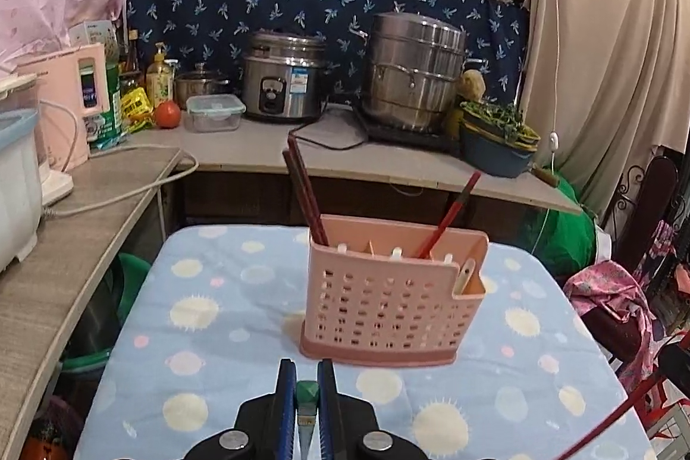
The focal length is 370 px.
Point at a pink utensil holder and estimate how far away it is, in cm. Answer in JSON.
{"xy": [389, 299], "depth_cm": 34.1}
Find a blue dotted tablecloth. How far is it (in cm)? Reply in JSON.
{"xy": [210, 340], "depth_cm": 40.8}
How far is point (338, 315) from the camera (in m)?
0.364
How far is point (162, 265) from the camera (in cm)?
51.2
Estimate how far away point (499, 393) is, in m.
0.366
